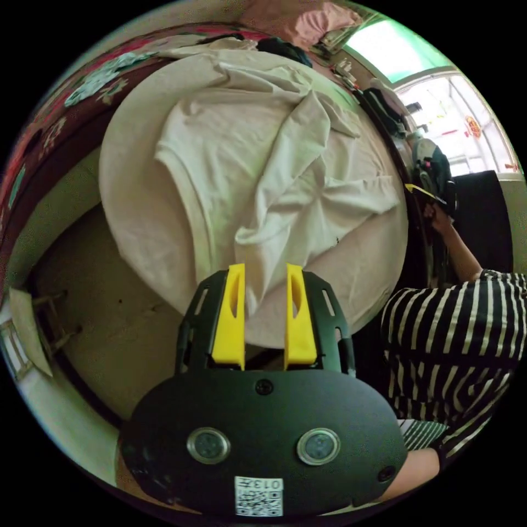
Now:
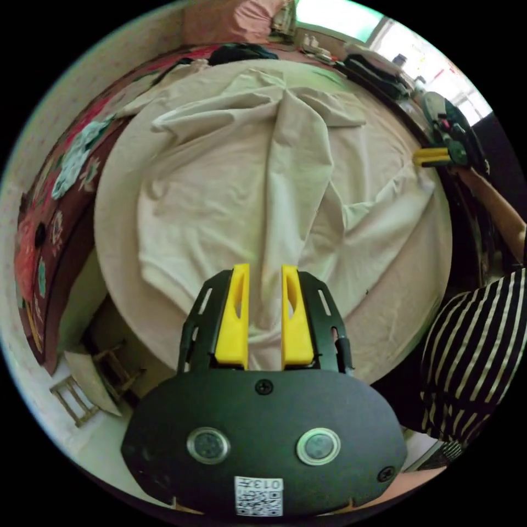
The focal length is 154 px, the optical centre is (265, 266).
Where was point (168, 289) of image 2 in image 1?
[178, 173]
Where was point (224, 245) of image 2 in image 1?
[236, 161]
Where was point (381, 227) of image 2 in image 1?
[350, 200]
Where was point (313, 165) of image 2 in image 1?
[312, 142]
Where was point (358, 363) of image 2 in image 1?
hidden
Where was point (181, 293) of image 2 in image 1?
[187, 181]
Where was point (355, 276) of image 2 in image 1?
[326, 223]
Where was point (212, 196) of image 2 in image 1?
[237, 129]
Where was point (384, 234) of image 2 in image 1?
[351, 206]
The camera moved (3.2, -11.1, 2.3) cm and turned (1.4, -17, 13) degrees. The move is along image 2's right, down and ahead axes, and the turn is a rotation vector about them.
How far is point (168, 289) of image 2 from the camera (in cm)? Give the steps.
Match in image 1: (178, 173)
Lens distortion: too large to triangulate
Estimated depth ~ 15.3 cm
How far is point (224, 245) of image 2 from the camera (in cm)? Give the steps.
Match in image 1: (236, 161)
Lens distortion: too large to triangulate
Estimated depth ~ 17.3 cm
